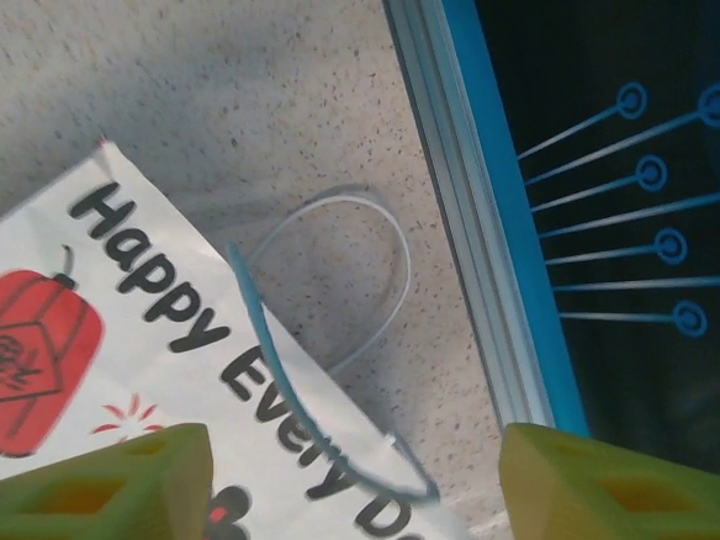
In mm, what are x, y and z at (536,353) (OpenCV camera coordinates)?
(115, 54, 317)

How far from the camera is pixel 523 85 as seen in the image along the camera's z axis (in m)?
0.30

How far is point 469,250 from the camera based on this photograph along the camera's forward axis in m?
0.31

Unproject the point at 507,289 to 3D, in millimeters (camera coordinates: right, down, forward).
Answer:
(95, 12, 315)

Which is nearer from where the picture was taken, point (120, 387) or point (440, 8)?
point (120, 387)

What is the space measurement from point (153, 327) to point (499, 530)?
0.25 meters

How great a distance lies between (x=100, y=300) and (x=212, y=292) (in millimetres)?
37

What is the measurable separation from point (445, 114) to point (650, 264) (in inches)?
5.92

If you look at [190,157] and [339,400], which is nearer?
[339,400]

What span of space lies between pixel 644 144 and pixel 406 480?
0.630 ft

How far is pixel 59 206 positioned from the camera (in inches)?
6.07

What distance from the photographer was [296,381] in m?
0.17

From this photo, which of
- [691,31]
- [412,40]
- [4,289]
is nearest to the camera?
[4,289]

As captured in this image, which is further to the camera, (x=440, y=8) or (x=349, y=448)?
(x=440, y=8)

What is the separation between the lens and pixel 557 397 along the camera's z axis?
1.053 ft

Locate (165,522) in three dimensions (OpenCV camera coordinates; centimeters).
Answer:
(-3.0, 3.8, 7.2)

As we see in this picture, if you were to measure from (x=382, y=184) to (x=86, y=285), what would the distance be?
183 mm

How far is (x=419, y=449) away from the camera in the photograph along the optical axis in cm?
29.1

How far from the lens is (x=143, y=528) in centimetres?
6.5

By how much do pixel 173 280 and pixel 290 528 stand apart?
0.314 feet

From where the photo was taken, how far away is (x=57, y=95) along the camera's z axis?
254mm

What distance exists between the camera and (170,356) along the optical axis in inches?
6.43

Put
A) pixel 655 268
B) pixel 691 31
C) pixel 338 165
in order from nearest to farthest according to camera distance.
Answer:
pixel 691 31
pixel 655 268
pixel 338 165
